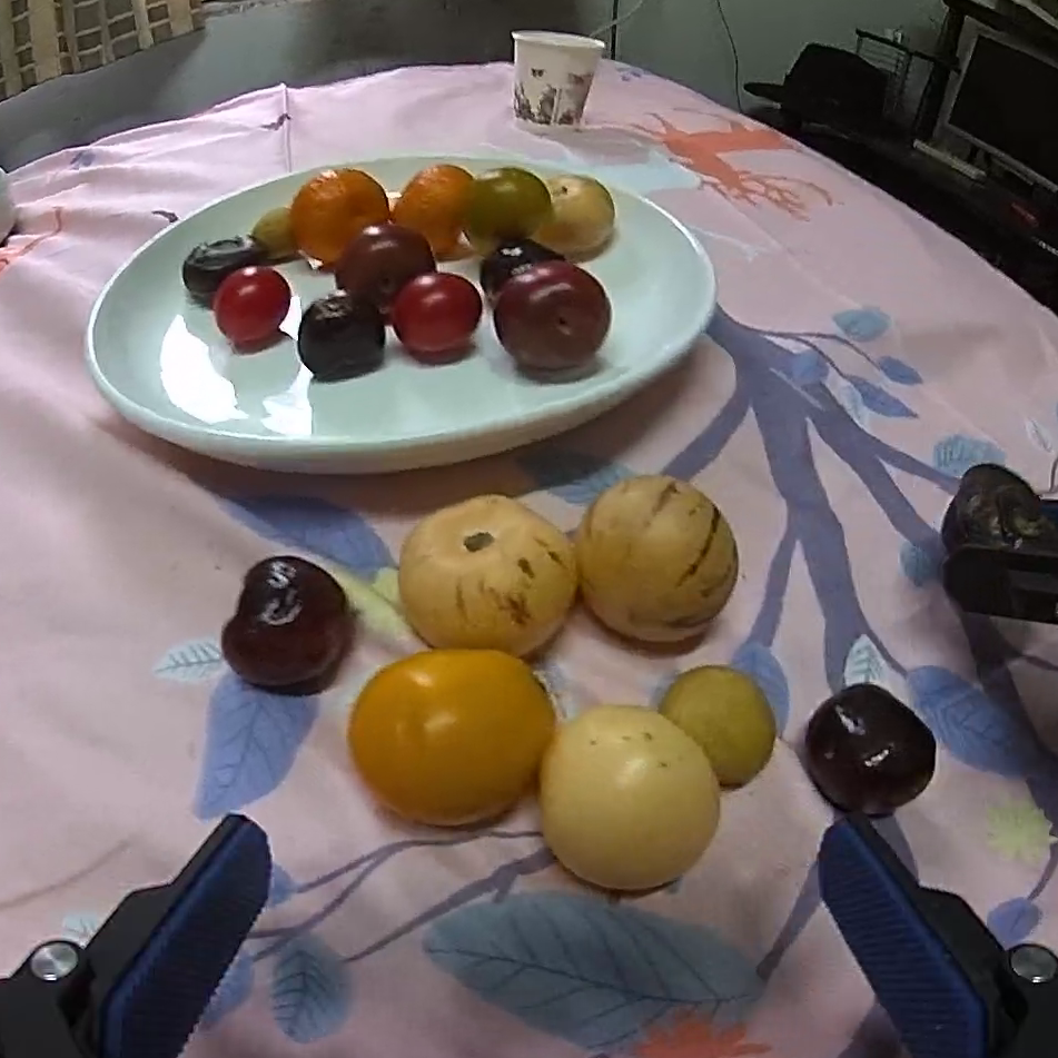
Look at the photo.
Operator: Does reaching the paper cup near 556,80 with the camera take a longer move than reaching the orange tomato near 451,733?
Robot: yes
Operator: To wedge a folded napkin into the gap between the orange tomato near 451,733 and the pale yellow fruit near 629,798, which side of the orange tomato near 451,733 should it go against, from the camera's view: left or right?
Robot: right
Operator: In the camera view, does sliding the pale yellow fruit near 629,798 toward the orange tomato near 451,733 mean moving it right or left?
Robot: left
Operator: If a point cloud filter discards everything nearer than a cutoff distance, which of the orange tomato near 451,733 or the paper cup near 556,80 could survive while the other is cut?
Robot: the paper cup
